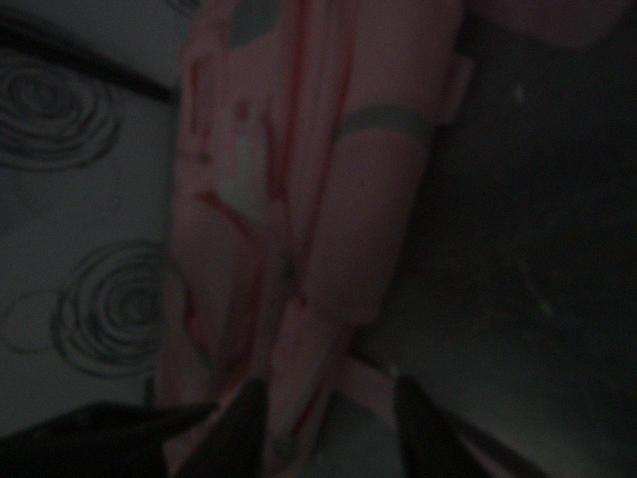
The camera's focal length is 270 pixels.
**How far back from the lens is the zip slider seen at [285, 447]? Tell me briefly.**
Maybe 5.4 inches.

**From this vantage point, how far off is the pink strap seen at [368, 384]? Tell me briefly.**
Maybe 6.7 inches.

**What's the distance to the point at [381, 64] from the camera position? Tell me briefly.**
Roughly 4.3 inches.

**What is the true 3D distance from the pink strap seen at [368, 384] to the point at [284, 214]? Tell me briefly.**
approx 4.5 inches

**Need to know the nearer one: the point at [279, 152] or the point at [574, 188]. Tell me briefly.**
It's the point at [574, 188].

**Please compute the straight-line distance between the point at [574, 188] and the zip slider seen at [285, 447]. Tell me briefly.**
It's about 6.7 inches.

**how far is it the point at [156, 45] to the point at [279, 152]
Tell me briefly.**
Somewhere around 28.2 inches.

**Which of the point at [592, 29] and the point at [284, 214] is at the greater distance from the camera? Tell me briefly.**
The point at [284, 214] is the more distant one.

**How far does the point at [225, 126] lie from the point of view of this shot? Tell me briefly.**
That's 9.0 inches.

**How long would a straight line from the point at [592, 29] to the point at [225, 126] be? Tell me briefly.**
Around 8.9 inches, point to point.

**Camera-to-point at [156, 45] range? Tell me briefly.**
Somewhere near 25.7 inches.

